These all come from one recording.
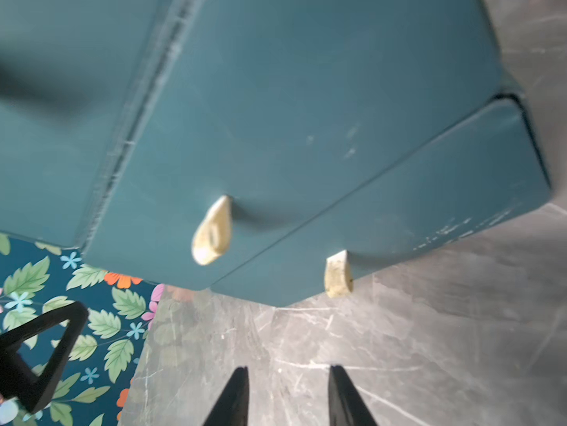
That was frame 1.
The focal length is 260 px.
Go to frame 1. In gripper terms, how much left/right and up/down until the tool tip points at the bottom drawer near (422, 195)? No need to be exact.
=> right: 0.06 metres, up: 0.05 metres
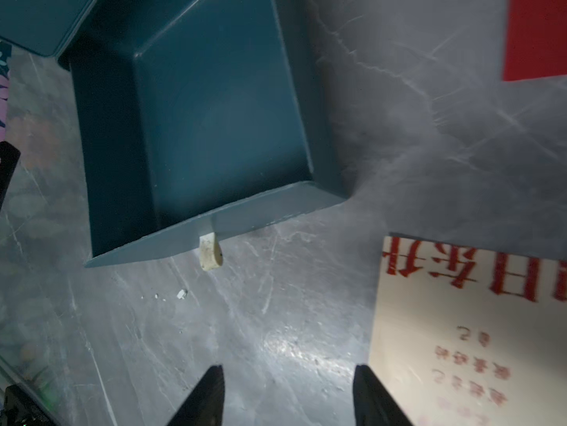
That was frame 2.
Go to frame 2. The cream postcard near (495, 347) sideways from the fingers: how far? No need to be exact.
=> right: 0.11 metres
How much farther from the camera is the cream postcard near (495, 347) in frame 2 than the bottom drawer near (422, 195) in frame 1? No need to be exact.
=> 0.02 metres
